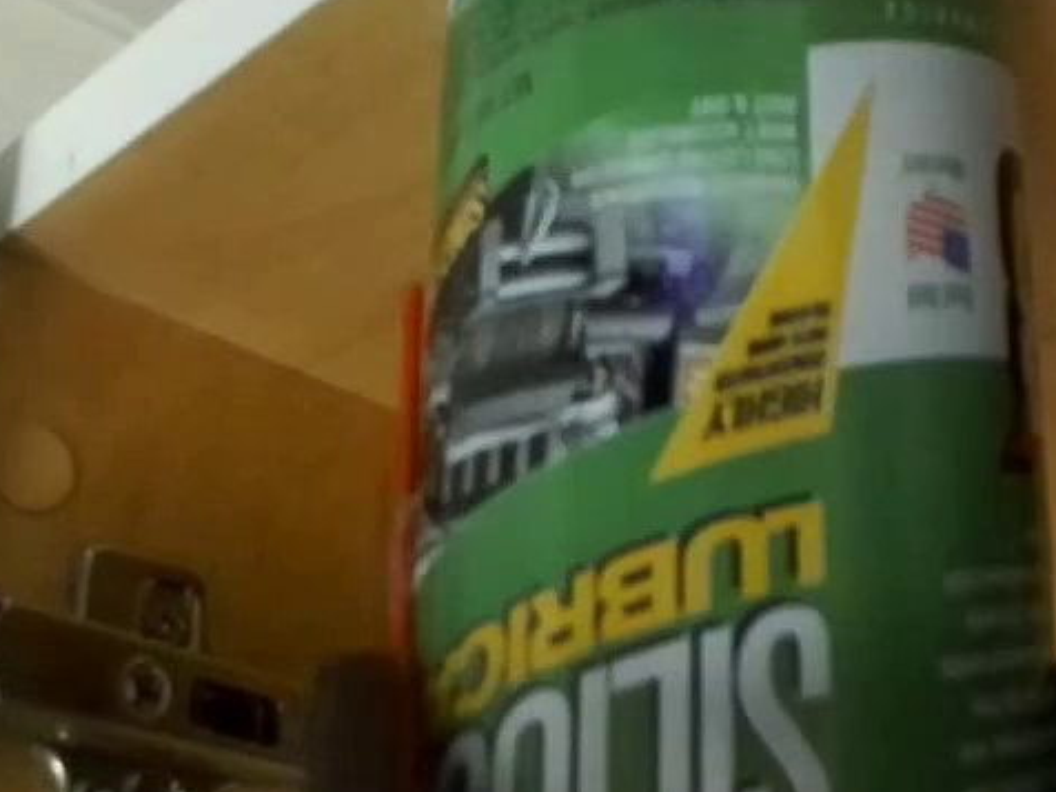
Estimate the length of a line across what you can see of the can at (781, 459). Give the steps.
Real size ≈ 6.0 cm
Edge pixels: (411, 487), (1039, 441)
Apparent size = √((1039 − 411)² + (487 − 441)²) = 630 px
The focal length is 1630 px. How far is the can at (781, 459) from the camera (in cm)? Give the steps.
Depth = focal length × real size ÷ apparent size = 1630 × 6.0 ÷ 630 = 15.5 cm
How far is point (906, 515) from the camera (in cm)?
14.2
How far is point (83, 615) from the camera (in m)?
0.248
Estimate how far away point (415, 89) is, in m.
0.219
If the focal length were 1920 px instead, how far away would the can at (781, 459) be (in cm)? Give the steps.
Depth = focal length × real size ÷ apparent size = 1920 × 6.0 ÷ 630 = 18.3 cm
